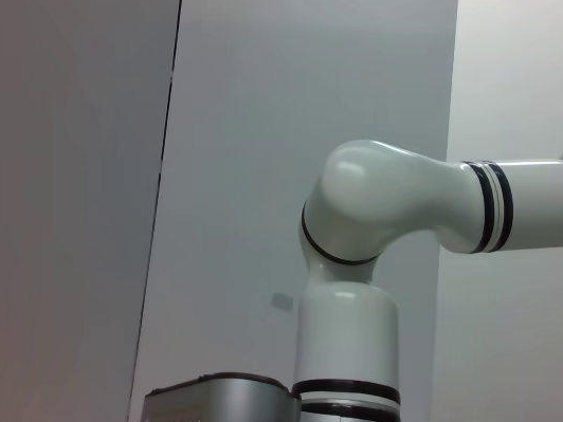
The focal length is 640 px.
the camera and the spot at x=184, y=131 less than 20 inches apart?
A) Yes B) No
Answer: B)
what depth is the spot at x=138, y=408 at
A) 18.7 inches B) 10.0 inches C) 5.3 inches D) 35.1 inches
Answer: D)
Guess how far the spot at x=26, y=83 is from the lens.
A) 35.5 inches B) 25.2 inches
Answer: B)
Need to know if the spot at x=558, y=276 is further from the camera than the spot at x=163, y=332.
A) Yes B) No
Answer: A)
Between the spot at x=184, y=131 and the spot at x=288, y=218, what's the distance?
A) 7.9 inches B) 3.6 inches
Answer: A)
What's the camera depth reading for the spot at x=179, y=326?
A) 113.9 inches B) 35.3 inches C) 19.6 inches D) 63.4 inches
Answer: B)
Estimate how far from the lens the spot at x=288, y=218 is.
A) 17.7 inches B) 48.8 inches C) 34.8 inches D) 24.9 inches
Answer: C)
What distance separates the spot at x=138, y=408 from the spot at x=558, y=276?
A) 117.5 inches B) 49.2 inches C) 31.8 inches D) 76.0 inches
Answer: D)
